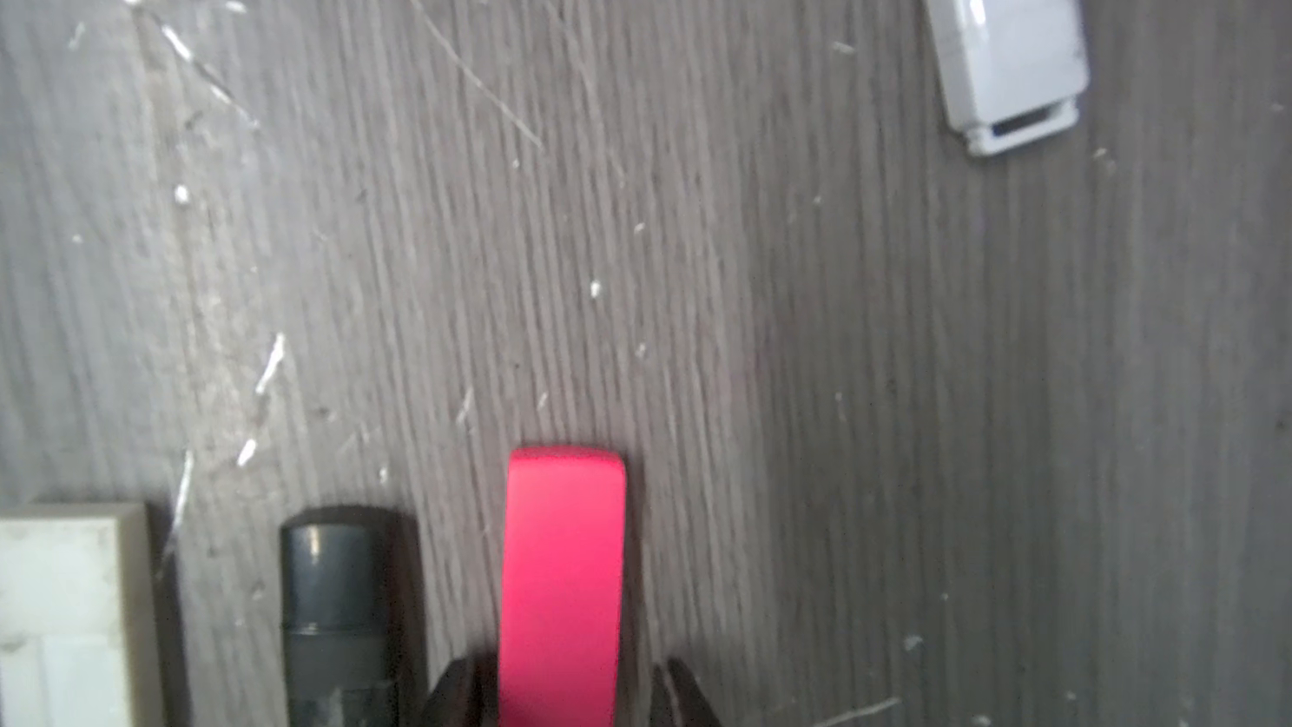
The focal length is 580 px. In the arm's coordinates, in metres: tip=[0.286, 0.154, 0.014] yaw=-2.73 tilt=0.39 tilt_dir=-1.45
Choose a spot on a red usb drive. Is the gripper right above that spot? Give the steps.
Red usb drive: at (547, 709)
Spot straight below the gripper: (581, 686)
Error right in the image ≈ -0.006 m
Error up in the image ≈ 0.004 m
Image right, in the arm's axes = (cos(yaw), sin(yaw)) = (cos(-2.73), sin(-2.73)) = (-0.916, -0.400)
Image up, in the arm's axes = (-sin(yaw), cos(yaw)) = (0.400, -0.916)
Move = error right · image right + error up · image up = -0.006 · (-0.916, -0.400) + 0.004 · (0.400, -0.916) = (0.007, -0.001) m
Target = tip + move = (0.286, 0.154) + (0.007, -0.001) = (0.293, 0.153) m
Length of the move = √(0.007² + (-0.001)²) = 0.007 m
Lined up (within 0.02 m)? 0.007 < 0.02, so yes
